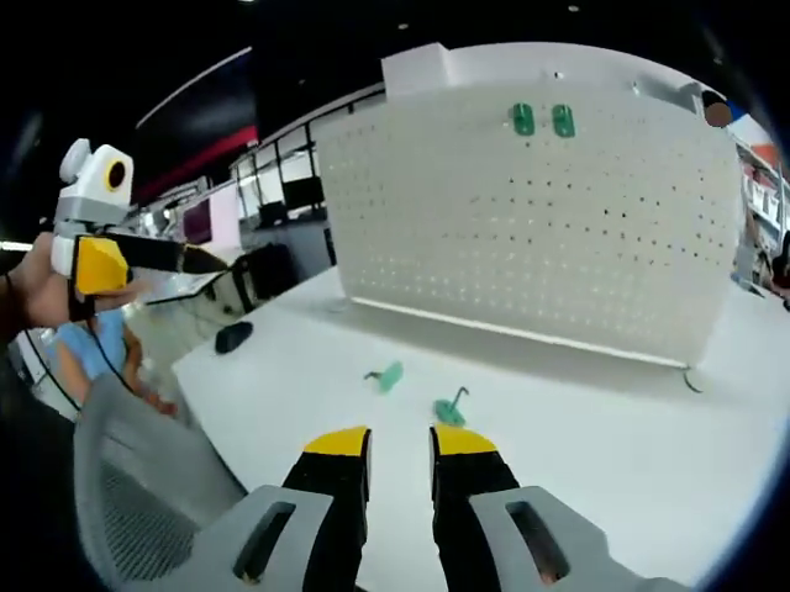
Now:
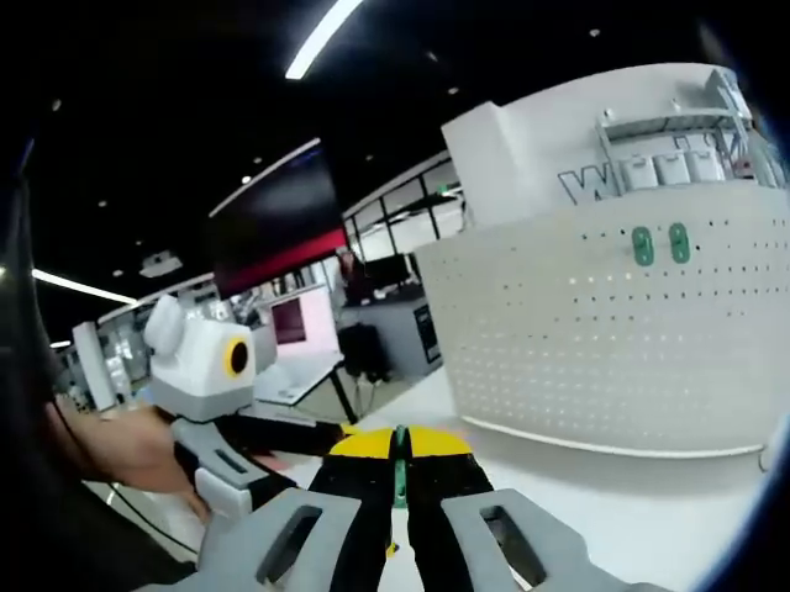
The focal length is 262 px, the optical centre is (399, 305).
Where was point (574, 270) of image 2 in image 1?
[453, 136]
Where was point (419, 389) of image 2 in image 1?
[313, 280]
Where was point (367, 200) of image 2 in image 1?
[293, 125]
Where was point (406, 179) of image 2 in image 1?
[335, 106]
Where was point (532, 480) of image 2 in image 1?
[417, 350]
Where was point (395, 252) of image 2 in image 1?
[313, 175]
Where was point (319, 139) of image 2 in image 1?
[250, 48]
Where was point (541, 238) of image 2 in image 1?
[425, 111]
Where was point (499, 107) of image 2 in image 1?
[447, 50]
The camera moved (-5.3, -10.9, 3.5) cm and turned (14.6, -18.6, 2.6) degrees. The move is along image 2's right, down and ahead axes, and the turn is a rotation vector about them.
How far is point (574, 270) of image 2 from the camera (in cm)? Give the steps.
Same point in image 1: (453, 136)
Lens distortion: too large to triangulate
Depth by eye ≈ 26.8 cm
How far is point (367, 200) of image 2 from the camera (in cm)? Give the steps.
Same point in image 1: (293, 125)
Lens distortion: too large to triangulate
Depth by eye ≈ 490.8 cm
